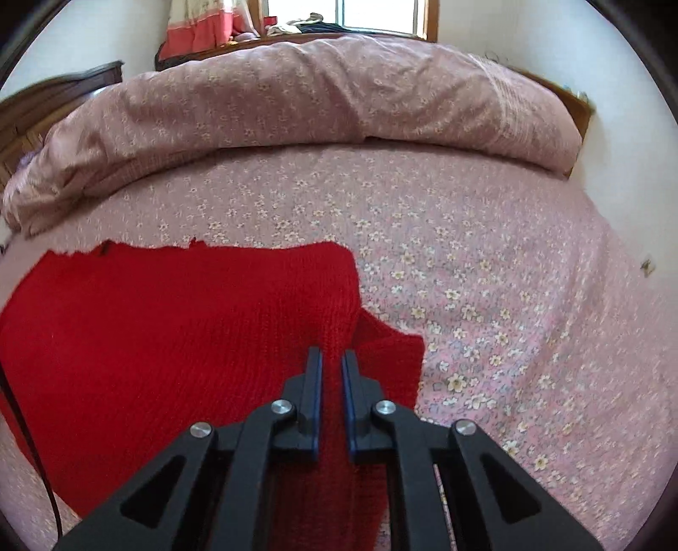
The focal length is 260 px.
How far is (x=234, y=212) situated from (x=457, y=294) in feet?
0.702

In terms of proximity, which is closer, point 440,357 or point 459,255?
point 440,357

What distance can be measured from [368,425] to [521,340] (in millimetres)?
141

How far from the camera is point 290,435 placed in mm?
68

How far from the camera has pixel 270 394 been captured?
0.108 meters

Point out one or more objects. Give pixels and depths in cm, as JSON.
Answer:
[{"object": "rolled quilt", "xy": [318, 98], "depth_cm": 26.1}]

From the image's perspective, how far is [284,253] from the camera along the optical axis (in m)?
0.176

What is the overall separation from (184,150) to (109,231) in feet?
0.503

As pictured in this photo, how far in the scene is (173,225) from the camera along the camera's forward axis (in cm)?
23.7

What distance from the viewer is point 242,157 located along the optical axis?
12.55 inches

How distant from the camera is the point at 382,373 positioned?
11.5 cm

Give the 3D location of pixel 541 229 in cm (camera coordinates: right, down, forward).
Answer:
(24.4, -6.9, 21.7)

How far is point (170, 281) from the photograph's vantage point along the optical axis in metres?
0.165

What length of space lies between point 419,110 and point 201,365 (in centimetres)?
37.7

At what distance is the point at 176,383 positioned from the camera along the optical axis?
0.109 m

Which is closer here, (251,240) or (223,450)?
(223,450)

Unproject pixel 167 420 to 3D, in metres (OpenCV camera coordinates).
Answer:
(-0.076, 0.062, 0.095)
